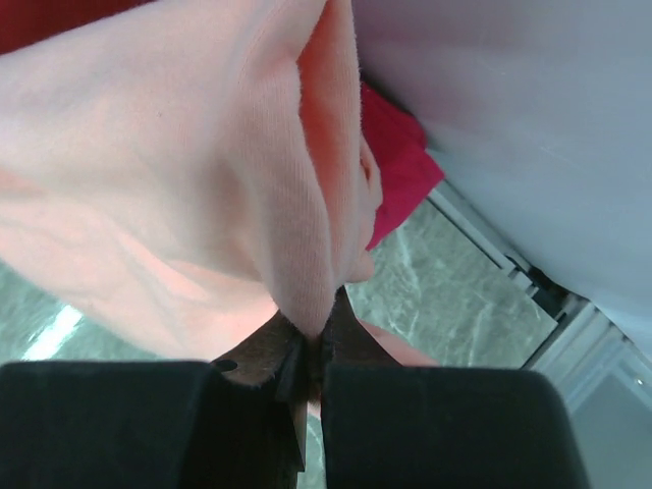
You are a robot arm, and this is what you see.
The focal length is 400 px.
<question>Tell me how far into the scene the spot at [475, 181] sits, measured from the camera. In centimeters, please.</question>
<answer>33.4</answer>
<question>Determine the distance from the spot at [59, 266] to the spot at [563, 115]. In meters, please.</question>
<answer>0.254</answer>
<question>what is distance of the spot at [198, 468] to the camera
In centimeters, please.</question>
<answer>3.4</answer>
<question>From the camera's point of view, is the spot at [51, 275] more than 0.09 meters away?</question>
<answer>yes</answer>
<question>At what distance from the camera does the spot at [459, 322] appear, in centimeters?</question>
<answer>39.2</answer>
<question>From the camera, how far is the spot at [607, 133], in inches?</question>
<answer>6.7</answer>
